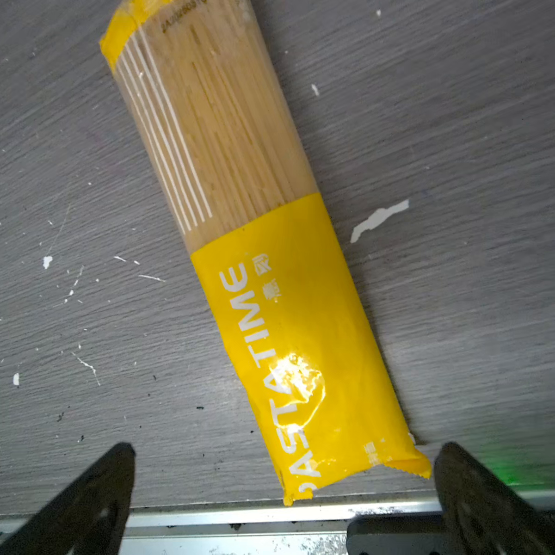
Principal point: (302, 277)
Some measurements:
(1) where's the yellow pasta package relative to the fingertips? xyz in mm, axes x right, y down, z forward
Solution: (-51, -151, 52)
